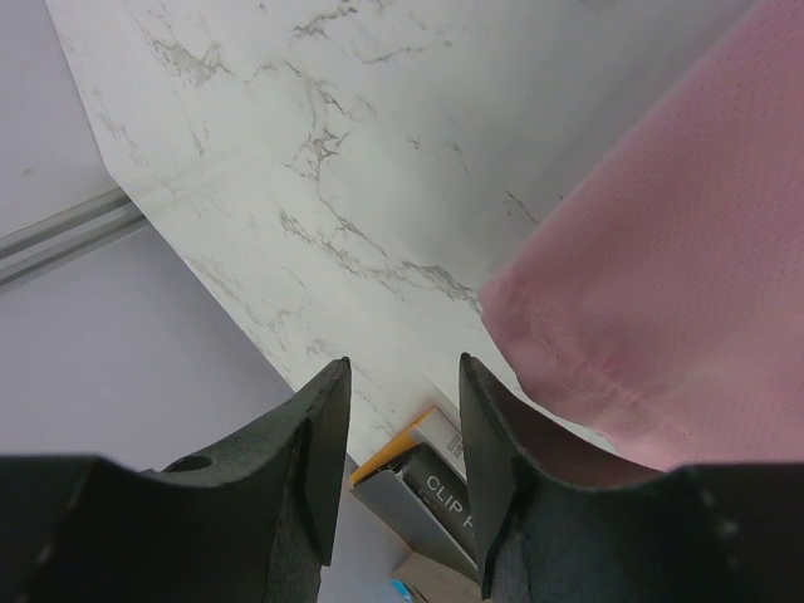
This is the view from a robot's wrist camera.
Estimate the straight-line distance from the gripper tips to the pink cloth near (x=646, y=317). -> Approx. 2.7 in.
